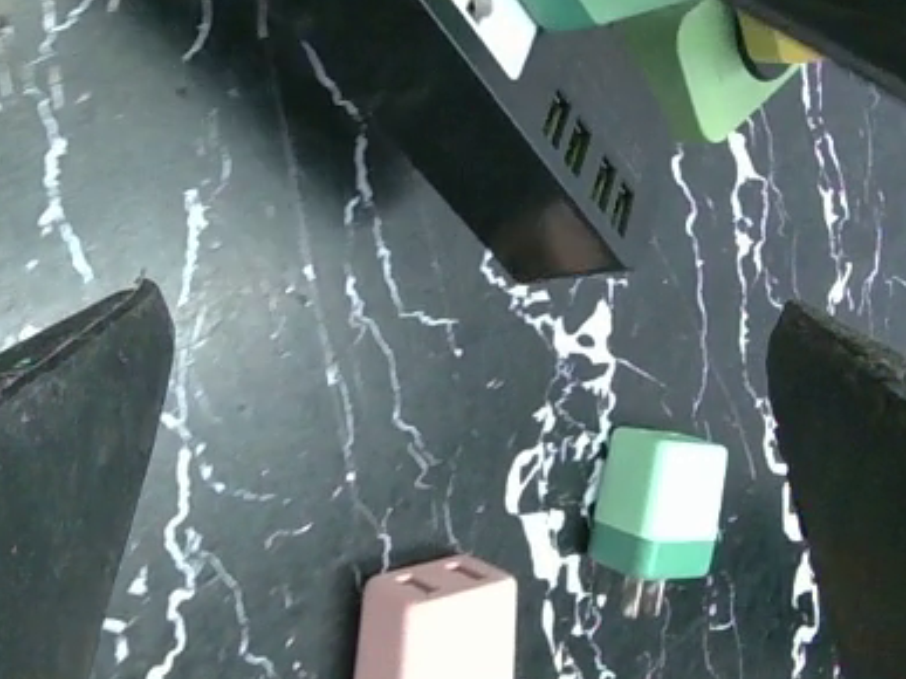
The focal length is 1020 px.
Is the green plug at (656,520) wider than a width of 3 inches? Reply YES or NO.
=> NO
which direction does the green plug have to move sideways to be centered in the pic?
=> left
